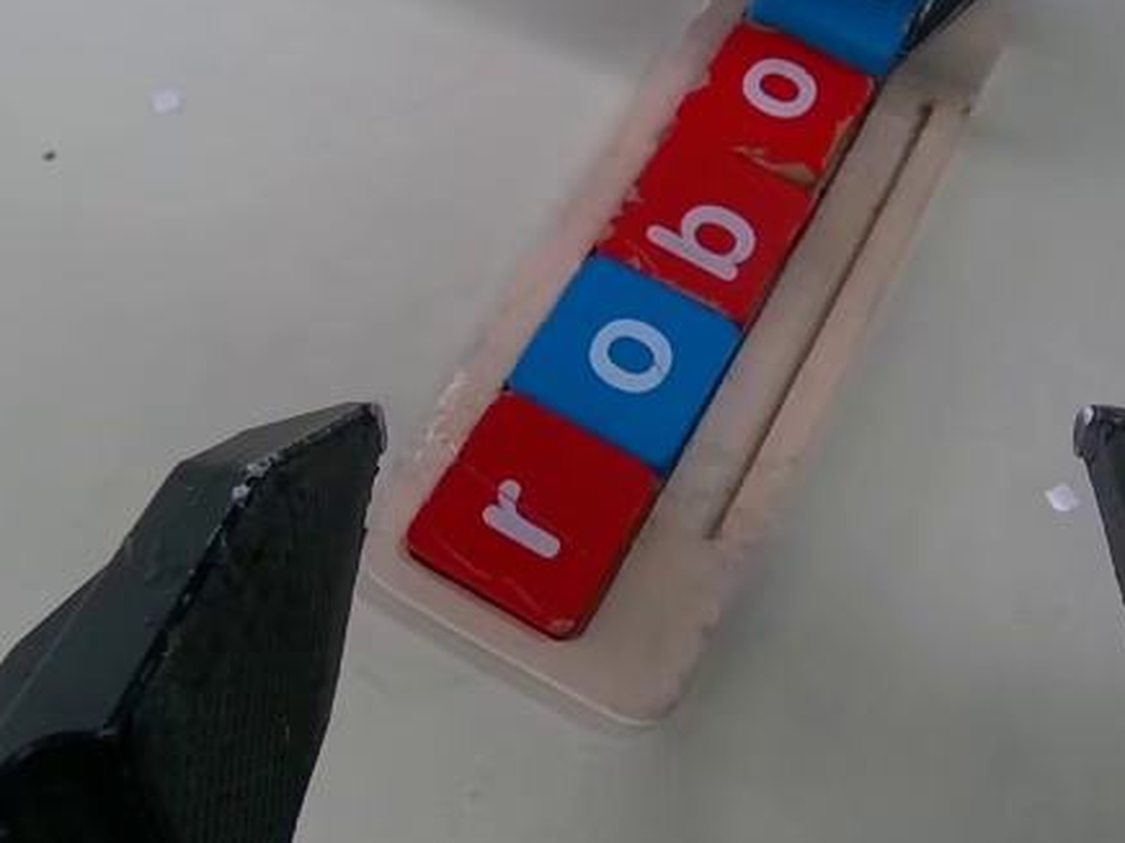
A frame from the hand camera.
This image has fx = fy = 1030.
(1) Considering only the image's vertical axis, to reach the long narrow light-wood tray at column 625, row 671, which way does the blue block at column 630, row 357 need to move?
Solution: down
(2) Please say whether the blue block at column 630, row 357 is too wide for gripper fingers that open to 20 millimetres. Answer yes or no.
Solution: yes
